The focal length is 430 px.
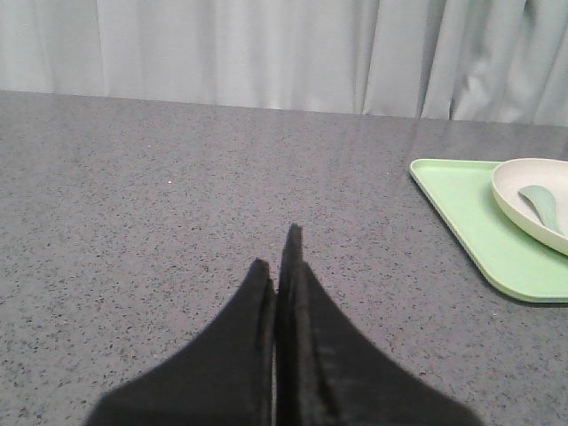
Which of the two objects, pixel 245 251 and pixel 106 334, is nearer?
pixel 106 334

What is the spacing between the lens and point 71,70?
0.720 metres

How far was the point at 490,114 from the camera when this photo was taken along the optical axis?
81.2cm

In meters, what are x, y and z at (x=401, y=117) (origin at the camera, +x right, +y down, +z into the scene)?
(0.213, -0.138, 0.797)

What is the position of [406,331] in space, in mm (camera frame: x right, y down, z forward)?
(96, 109, 344)

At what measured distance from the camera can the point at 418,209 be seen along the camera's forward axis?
1.678ft

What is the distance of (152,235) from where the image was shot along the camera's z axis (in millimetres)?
423

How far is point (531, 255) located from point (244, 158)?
0.355 m

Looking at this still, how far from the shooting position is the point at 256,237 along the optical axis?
17.15 inches

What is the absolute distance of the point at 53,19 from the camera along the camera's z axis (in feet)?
2.229

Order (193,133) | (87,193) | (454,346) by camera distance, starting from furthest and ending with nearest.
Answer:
(193,133)
(87,193)
(454,346)

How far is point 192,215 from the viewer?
0.460 meters

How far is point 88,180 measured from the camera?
19.76 inches

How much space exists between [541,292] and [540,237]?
70mm

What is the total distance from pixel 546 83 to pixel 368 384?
34.98 inches

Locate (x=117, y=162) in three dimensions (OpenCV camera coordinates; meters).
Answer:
(-0.209, -0.038, 0.547)

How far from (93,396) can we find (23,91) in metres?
0.629

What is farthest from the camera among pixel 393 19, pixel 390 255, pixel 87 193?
pixel 393 19

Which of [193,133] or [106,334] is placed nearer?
[106,334]

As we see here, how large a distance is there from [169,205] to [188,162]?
107 millimetres

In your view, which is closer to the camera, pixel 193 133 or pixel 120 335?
pixel 120 335

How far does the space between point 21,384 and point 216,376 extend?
279 mm

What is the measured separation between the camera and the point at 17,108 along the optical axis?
668 mm
